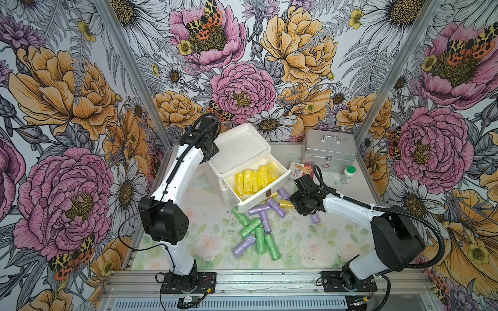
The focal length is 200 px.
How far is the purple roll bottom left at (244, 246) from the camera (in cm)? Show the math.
Edges: (235, 255), (254, 236)
Actual span ~ 10.7 cm
Apparent span = sqrt((254 - 235)**2 + (255 - 236)**2) = 27 px
Distance = focal length * actual span / apparent span = 200 * 10.7 / 27 = 79.3 cm
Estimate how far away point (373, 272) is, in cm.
56.3
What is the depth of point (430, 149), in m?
0.755
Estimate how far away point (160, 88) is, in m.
0.995
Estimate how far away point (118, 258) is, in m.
0.822
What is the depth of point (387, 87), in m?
0.967
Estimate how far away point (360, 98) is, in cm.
105.1
